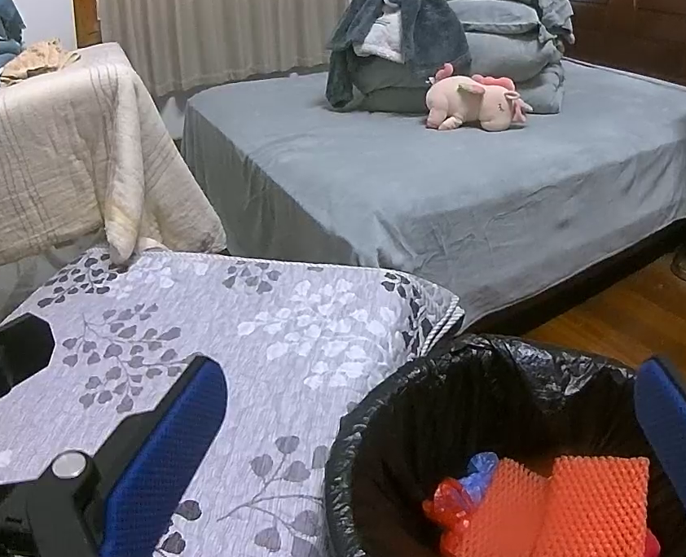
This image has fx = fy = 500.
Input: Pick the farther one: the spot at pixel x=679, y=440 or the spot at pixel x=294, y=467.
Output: The spot at pixel x=294, y=467 is farther.
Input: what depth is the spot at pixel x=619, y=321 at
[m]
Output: 1.257 meters, roughly.
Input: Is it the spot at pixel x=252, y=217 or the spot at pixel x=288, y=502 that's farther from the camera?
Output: It would be the spot at pixel x=252, y=217.
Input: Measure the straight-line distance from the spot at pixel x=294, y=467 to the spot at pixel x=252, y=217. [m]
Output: Roughly 1.160 meters.
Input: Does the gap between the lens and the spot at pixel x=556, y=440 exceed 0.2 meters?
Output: Yes
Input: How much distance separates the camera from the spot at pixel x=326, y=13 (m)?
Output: Roughly 2.695 meters.
